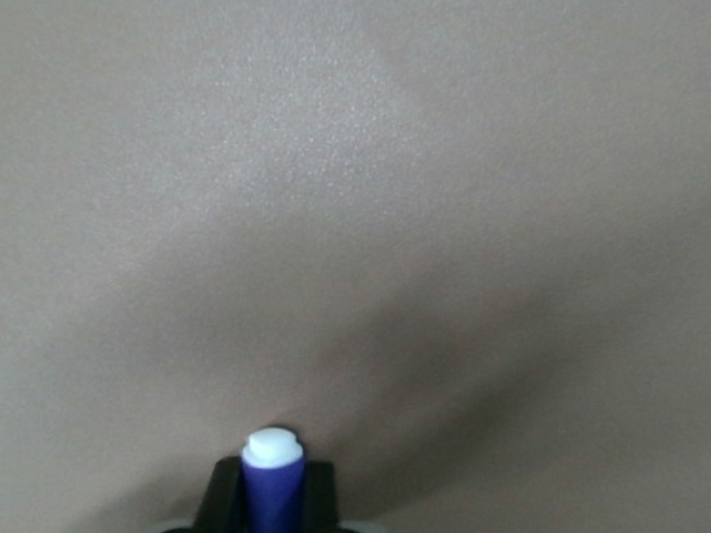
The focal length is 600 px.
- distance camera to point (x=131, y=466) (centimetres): 15
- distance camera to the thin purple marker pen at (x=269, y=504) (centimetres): 14
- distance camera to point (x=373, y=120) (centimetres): 14
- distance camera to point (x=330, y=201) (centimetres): 15
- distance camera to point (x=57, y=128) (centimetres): 14
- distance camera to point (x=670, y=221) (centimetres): 15
